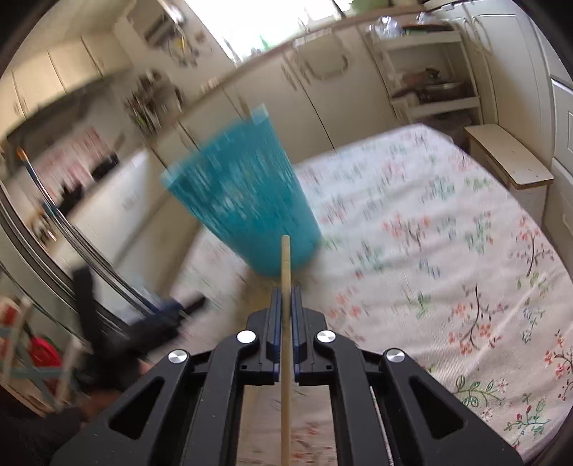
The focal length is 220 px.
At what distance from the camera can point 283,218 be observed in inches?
8.77

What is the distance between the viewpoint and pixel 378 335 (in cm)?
15.1

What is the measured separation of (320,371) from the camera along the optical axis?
0.07m

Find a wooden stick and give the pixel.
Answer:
(285, 265)

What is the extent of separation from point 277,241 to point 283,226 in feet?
0.06

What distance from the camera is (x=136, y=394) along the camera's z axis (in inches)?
1.75

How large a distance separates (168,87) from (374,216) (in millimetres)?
2027

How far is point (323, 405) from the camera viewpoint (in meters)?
0.13

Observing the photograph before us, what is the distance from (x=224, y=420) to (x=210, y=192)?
17.3 cm

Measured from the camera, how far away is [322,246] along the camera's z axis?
0.844 feet

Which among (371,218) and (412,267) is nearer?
(412,267)

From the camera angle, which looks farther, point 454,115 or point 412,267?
point 454,115

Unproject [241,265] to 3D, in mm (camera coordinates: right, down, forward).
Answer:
(-64, 36, 314)

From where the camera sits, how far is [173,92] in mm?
1359

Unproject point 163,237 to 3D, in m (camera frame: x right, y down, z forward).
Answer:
(-0.814, -0.021, 1.303)

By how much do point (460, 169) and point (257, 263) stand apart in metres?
0.29

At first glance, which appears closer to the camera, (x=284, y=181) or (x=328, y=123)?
(x=284, y=181)

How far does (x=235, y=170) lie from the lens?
17.6 centimetres
